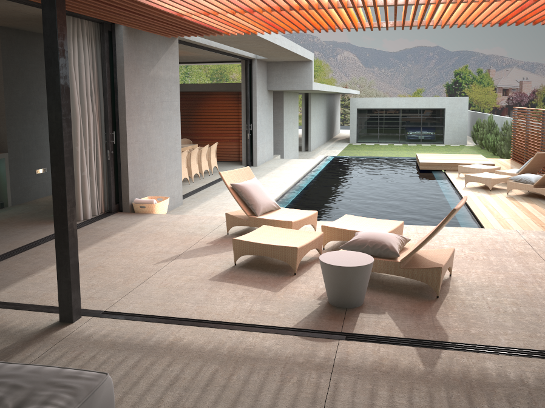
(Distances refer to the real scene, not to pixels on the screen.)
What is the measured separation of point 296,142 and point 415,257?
709 inches

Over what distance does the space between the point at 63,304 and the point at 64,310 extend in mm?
46

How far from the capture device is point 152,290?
5.11 meters

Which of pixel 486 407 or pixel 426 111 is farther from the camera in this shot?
pixel 426 111

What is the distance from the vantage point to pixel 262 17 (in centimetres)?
670

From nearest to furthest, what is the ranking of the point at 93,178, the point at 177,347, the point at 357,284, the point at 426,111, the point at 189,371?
the point at 189,371
the point at 177,347
the point at 357,284
the point at 93,178
the point at 426,111

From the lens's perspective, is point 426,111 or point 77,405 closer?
point 77,405

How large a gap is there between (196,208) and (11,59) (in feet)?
13.4

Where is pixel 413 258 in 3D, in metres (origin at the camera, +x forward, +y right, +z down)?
(5.32, 1.38, 0.53)

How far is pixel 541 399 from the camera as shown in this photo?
10.7 ft

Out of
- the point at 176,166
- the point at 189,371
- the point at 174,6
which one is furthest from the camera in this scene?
the point at 176,166

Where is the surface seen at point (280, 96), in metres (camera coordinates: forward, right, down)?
(20.05, 0.31, -4.09)

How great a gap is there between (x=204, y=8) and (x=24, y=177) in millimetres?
5150

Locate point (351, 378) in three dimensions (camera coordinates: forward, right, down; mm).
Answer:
(3486, 500, 1100)

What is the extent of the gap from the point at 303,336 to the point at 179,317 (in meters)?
1.07

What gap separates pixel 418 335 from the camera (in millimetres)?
4135

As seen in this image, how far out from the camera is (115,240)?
22.5 ft

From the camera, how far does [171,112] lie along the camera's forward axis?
9.90 meters

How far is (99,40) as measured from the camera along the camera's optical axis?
804 centimetres

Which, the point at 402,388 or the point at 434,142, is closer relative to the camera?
the point at 402,388

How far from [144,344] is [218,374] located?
2.35 ft

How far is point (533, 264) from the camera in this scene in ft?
19.1

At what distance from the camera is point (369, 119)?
32316 millimetres
